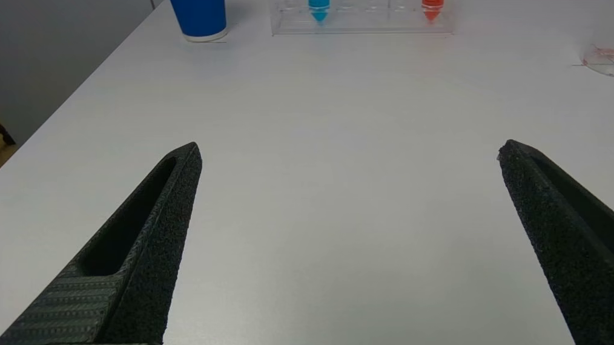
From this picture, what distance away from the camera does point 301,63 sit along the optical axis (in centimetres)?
45.6

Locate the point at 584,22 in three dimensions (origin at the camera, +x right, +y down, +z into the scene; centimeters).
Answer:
(38.3, -20.7, 51.4)

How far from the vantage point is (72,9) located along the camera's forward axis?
717 mm

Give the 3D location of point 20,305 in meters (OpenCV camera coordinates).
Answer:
(-0.174, 0.081, 0.246)

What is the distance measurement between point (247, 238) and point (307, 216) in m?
0.044

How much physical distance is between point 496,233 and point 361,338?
0.119 meters

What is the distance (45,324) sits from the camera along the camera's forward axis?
0.067 metres

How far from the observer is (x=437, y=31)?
50.8cm

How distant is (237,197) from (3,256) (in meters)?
0.160

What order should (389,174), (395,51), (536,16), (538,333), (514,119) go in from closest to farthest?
(538,333), (389,174), (514,119), (395,51), (536,16)

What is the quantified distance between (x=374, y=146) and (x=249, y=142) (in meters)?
0.110

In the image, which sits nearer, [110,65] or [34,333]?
[34,333]

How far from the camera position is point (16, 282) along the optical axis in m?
0.259

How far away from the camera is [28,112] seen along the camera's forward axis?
0.919m

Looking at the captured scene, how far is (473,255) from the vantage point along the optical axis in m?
0.249

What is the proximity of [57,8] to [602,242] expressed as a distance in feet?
2.883

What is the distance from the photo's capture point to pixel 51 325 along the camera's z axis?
0.220 ft

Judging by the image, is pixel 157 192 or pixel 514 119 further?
pixel 514 119

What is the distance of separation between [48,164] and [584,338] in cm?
39.0

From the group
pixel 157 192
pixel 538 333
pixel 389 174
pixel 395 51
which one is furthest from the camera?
pixel 395 51

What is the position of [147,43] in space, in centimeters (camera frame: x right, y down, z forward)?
(-21.1, -17.2, 52.2)

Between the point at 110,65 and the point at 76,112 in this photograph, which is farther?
the point at 110,65

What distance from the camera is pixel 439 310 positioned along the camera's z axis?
223 millimetres
